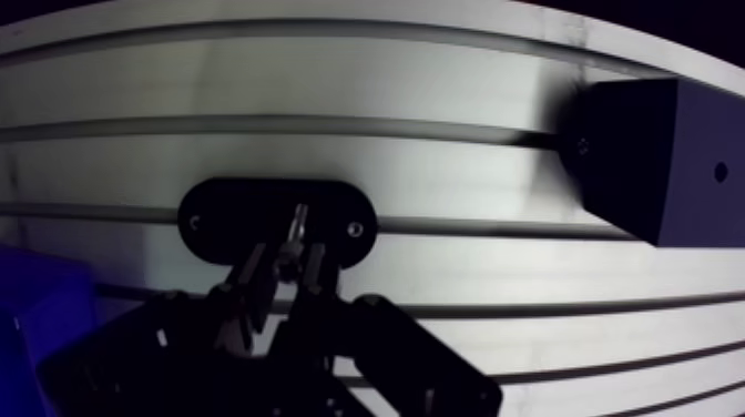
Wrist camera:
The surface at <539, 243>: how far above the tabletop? 0.000 meters
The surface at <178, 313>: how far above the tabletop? 0.100 meters
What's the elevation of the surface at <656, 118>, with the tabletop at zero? 0.059 meters
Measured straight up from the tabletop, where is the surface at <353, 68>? 0.000 meters
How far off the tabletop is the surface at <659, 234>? 0.071 meters
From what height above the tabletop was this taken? 0.213 meters
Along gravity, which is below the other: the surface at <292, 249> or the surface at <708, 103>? the surface at <292, 249>
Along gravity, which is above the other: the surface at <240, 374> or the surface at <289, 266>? the surface at <240, 374>
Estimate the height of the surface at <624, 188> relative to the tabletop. 0.040 meters
